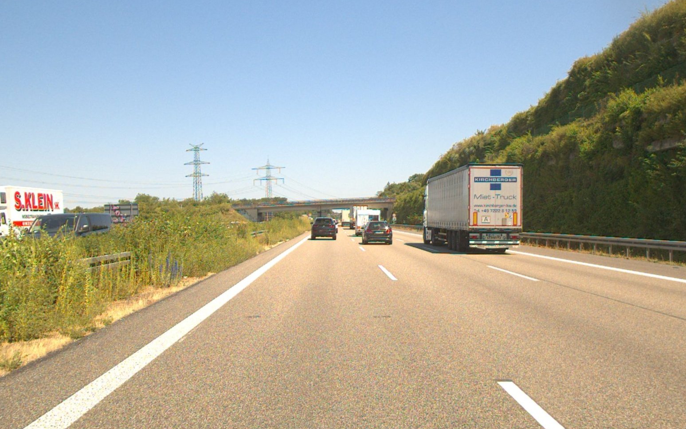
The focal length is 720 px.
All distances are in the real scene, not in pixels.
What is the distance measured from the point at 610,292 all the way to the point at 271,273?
939 centimetres

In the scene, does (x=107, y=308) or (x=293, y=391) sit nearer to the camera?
(x=293, y=391)

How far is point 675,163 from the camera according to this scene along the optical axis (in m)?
31.1

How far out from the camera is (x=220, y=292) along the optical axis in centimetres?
1513

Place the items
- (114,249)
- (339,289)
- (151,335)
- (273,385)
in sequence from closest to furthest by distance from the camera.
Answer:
(273,385)
(151,335)
(114,249)
(339,289)

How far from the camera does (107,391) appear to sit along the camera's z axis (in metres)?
6.40

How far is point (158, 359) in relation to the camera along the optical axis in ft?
25.9

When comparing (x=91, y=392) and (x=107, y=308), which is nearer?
(x=91, y=392)

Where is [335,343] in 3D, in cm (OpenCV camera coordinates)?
(-10, 153, 890)

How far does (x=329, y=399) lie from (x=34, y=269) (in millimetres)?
6978

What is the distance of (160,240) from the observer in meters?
17.9

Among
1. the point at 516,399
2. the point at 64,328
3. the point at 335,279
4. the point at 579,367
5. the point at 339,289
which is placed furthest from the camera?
the point at 335,279

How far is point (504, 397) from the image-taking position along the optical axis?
20.6 feet

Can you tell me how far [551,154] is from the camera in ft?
175

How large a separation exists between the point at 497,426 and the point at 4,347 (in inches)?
236

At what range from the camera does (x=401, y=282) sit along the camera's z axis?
18.0 meters

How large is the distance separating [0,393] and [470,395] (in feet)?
13.6

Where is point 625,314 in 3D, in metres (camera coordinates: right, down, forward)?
(4.68, 1.58, 11.81)

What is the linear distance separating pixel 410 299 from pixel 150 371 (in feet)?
24.9

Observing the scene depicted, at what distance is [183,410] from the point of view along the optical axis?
18.9 ft

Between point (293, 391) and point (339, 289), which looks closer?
point (293, 391)

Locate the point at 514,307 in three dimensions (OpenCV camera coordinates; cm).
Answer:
(311, 160, 1297)

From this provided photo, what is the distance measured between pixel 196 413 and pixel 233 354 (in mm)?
2660
